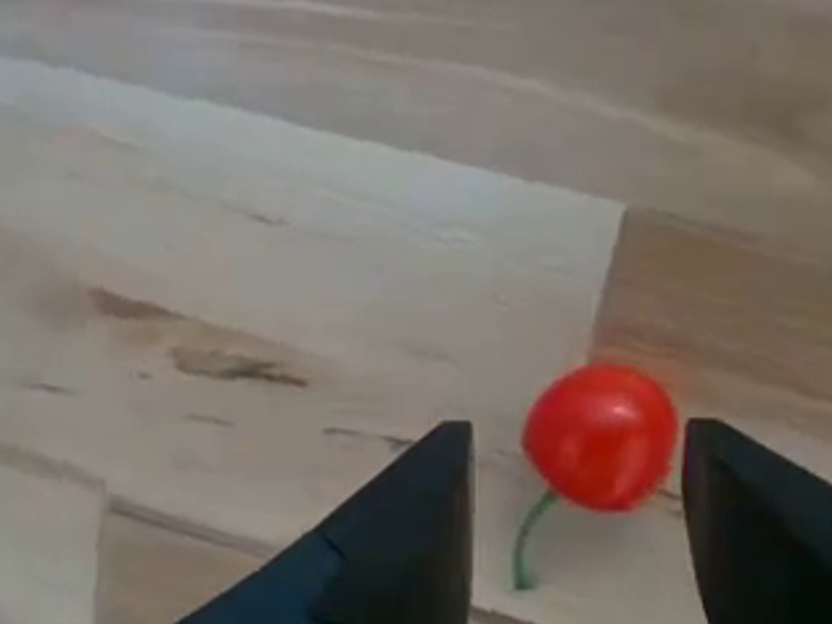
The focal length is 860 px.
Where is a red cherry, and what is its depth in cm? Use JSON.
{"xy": [598, 437], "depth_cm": 14.8}
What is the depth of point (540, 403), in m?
0.16
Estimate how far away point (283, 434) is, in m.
0.19
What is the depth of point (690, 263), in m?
0.16
